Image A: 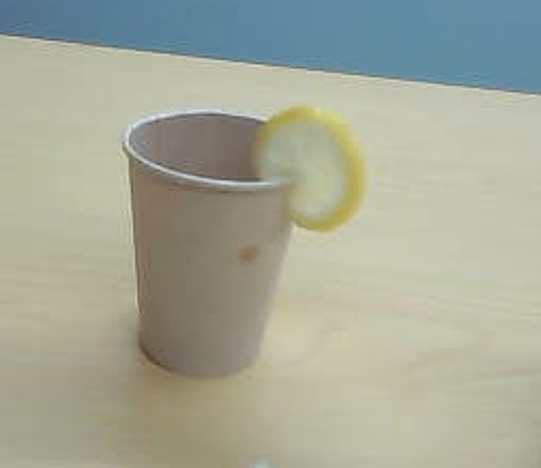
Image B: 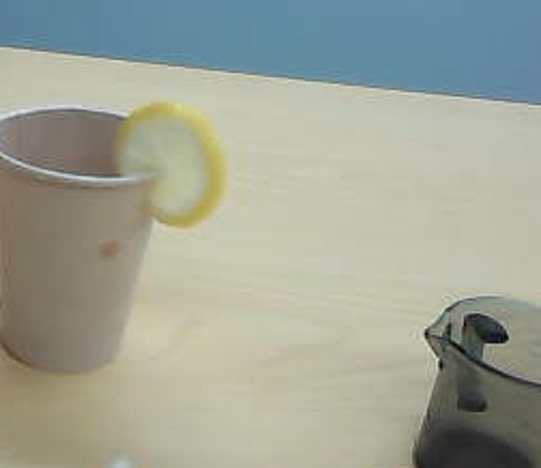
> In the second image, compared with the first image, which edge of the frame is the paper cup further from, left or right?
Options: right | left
right
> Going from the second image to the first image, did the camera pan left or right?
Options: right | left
left
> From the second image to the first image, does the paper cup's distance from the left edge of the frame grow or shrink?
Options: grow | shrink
grow
